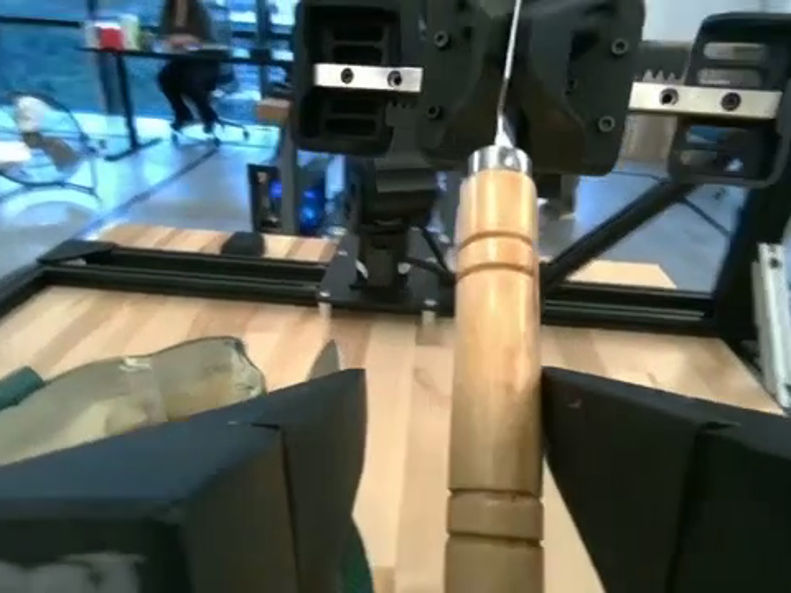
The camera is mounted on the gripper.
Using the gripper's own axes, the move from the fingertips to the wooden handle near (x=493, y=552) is 5 mm right, 14 mm down and 28 mm back.
